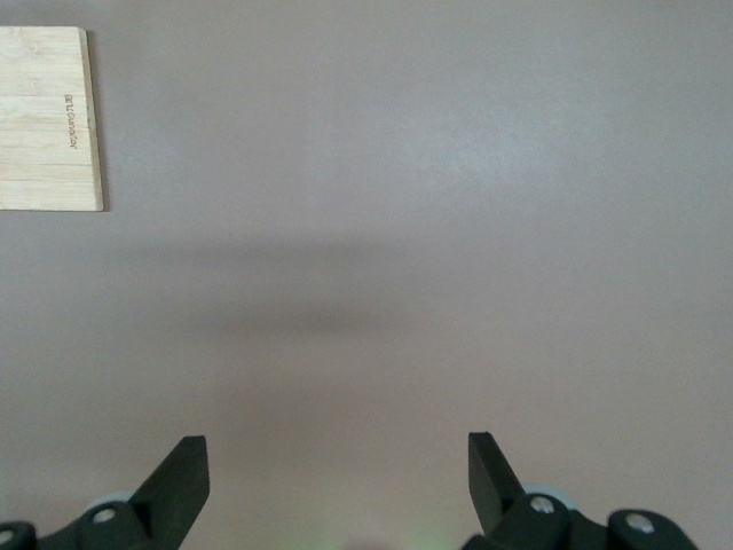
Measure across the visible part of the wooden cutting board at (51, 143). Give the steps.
Physical size ≈ 23.4 cm
Endpoints: (51, 28), (51, 210)
Apparent size = 210 - 28 = 182 px
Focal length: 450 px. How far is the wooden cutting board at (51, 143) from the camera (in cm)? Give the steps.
Distance from the camera = focal length × physical size / apparent size = 450 × 23.4 / 182 = 57.9 cm
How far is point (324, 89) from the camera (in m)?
0.571
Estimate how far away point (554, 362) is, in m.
0.625
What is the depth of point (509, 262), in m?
0.600
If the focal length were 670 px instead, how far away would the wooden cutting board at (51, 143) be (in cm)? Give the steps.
Distance from the camera = focal length × physical size / apparent size = 670 × 23.4 / 182 = 86.1 cm
